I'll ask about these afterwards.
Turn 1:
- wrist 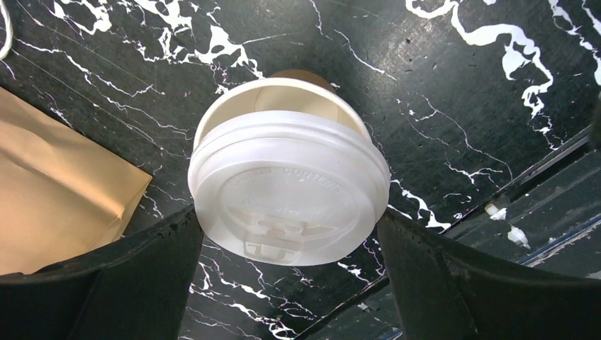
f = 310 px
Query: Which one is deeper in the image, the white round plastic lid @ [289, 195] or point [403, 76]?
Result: point [403, 76]
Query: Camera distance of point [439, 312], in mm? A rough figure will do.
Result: 85
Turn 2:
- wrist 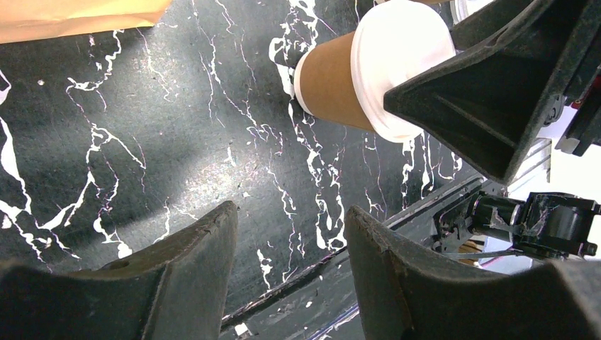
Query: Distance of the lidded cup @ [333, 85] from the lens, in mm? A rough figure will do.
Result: 212
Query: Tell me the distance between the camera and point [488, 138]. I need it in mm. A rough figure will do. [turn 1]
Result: 227
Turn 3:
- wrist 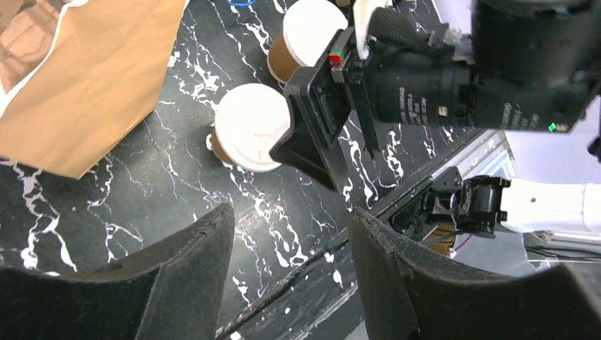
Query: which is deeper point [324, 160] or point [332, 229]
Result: point [332, 229]
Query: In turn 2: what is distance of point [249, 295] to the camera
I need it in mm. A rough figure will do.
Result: 273
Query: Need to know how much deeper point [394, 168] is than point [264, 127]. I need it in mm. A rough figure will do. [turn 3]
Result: 216
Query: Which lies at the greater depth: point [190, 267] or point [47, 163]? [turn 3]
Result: point [47, 163]
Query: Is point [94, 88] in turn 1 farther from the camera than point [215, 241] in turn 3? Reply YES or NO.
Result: YES
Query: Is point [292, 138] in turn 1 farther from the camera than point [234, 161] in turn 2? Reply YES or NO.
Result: NO
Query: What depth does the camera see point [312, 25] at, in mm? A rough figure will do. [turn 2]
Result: 273
